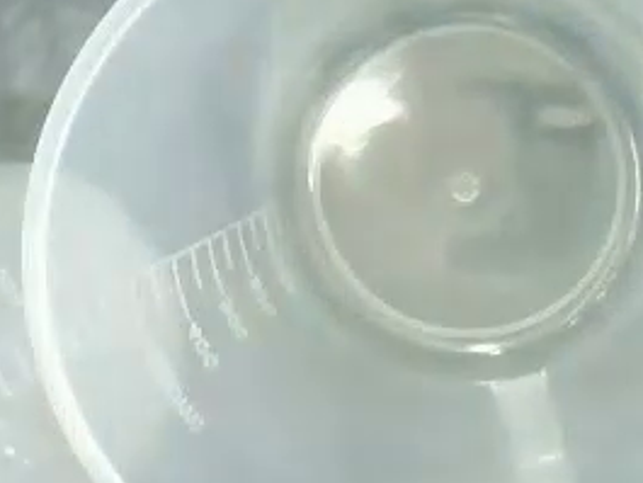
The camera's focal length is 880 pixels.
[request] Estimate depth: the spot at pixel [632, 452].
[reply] Roughly 0.130 metres from the viewpoint.
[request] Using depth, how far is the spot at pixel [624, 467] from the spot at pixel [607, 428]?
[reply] Somewhere around 0.019 metres.
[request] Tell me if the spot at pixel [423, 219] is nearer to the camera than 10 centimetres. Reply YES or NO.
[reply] NO
